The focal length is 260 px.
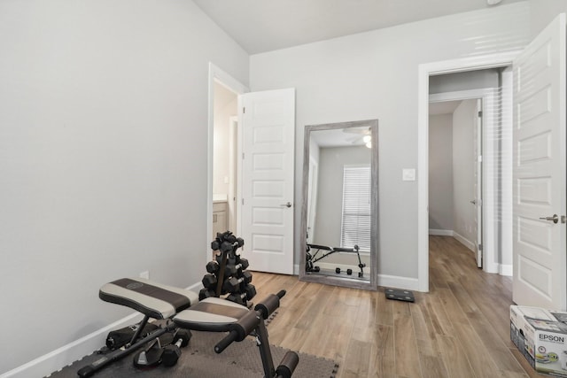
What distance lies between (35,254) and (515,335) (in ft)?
10.3

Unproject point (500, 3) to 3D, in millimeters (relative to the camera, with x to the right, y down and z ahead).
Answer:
(2194, -1877, 2613)

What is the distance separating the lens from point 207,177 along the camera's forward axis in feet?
9.38

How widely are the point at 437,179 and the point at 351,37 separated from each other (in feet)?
15.5

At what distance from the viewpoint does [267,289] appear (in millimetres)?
2908

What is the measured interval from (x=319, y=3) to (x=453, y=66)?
5.20ft

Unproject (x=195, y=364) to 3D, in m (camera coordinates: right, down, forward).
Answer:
(-0.56, 1.11, 1.64)

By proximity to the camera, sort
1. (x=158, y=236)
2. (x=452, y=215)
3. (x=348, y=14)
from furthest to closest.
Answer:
(x=452, y=215), (x=348, y=14), (x=158, y=236)

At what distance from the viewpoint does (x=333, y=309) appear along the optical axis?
2426 mm

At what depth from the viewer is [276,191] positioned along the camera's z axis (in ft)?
11.2

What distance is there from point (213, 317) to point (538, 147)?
2.78 metres

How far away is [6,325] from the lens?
136cm

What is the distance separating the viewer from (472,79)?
3.56 meters

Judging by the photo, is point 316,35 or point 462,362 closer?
point 462,362

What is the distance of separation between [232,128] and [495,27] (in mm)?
3724

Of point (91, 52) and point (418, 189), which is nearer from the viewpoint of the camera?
point (91, 52)

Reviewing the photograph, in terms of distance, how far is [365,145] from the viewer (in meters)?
3.15

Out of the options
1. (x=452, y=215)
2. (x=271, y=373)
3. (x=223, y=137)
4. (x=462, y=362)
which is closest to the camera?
(x=271, y=373)

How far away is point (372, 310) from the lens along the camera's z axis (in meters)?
2.41

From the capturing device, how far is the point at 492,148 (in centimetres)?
351

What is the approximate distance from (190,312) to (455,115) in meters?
6.73

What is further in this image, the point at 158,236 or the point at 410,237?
the point at 410,237

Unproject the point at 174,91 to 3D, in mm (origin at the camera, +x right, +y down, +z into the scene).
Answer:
(-1023, -911, 2422)
